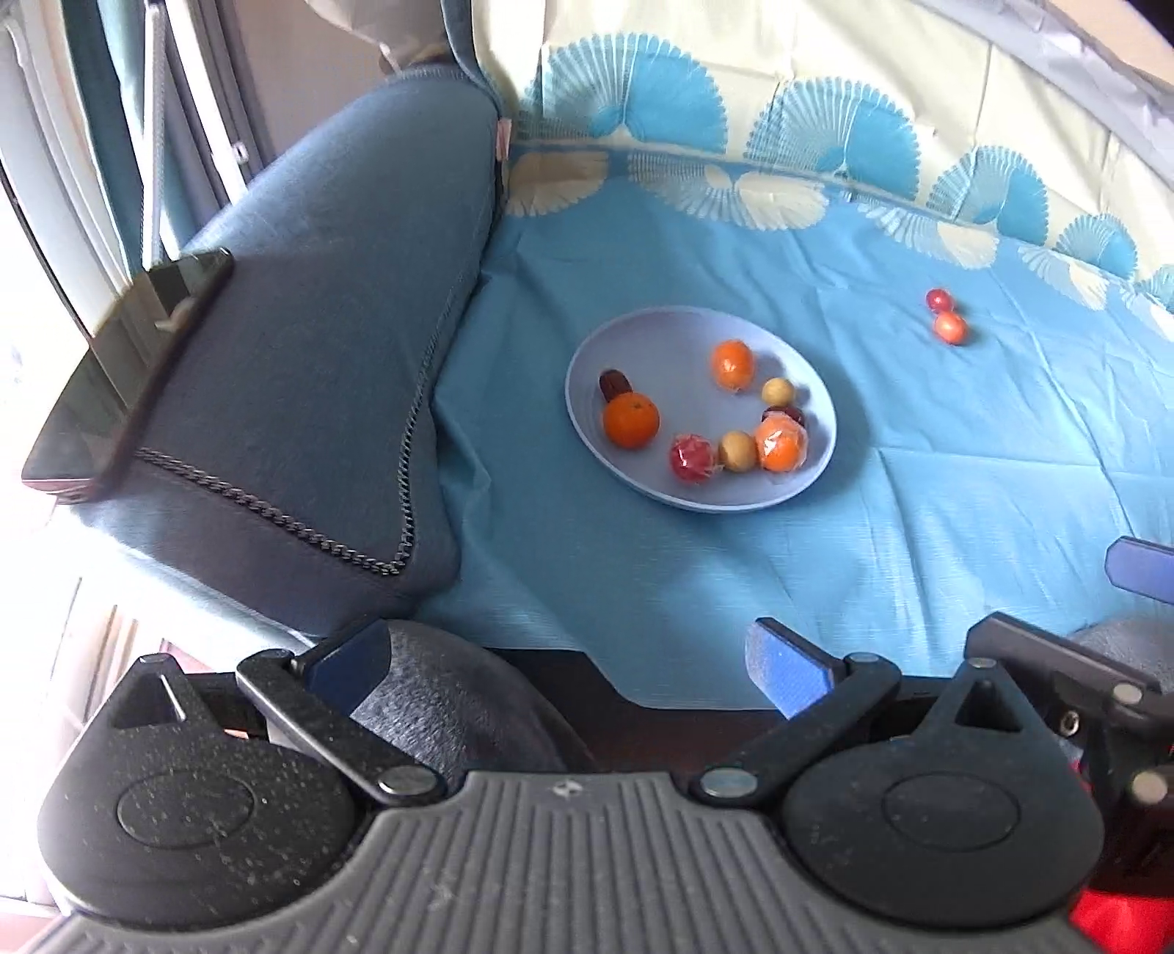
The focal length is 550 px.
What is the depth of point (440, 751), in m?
0.185
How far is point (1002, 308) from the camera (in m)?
0.500
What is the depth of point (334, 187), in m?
0.317
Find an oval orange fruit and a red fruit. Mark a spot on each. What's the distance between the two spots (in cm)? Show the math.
Oval orange fruit: pixel (629, 415), depth ≈ 36.1 cm
Red fruit: pixel (690, 455), depth ≈ 34.5 cm
Gap in the image plane ≈ 4.6 cm
Depth gap = 36.1 - 34.5 = 1.6 cm
Total distance = sqrt(gap in the image plane^2 + depth gap^2) = sqrt(4.6^2 + 1.6^2) = 4.9 cm
